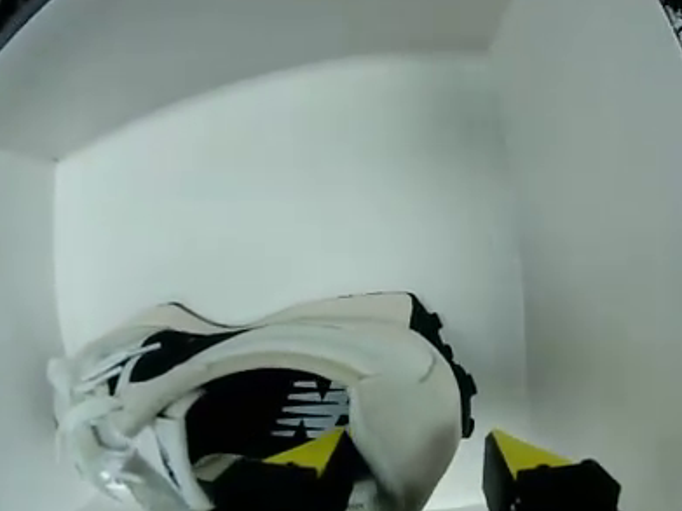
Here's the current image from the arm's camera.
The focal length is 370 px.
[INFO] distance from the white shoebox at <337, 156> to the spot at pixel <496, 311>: 12.6 cm
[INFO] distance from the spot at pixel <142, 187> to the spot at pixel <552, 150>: 25.4 cm
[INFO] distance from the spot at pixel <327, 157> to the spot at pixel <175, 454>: 16.9 cm
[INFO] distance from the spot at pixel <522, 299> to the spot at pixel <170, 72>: 25.2 cm
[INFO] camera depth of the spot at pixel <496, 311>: 18.9 cm
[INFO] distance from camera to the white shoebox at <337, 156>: 20.9 cm
